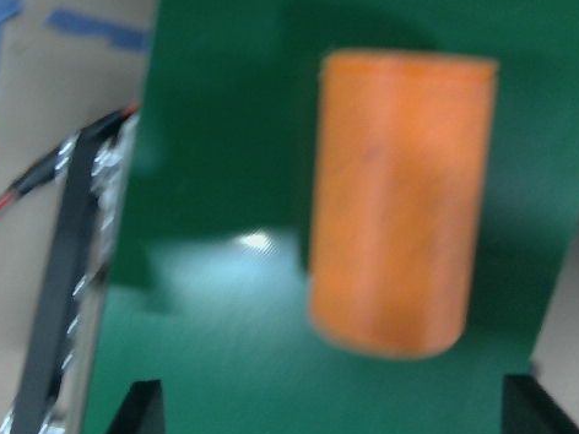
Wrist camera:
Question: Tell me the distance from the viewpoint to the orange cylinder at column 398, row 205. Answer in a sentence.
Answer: The orange cylinder at column 398, row 205 sits 15.6 cm from the camera.

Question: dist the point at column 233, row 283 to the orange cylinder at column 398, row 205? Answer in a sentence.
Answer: The direct distance between the point at column 233, row 283 and the orange cylinder at column 398, row 205 works out to 6.3 cm.

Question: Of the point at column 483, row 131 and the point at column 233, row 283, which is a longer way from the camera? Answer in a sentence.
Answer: Depth comparison of the point at column 483, row 131 and the point at column 233, row 283: the farther is the point at column 233, row 283.

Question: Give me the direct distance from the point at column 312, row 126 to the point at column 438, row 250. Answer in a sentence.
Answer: The actual distance between the point at column 312, row 126 and the point at column 438, row 250 is close to 5.4 cm.

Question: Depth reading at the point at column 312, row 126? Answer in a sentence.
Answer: Seen from the camera, the point at column 312, row 126 lies at a depth of 17.7 cm.

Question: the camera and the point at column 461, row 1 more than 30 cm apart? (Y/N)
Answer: N

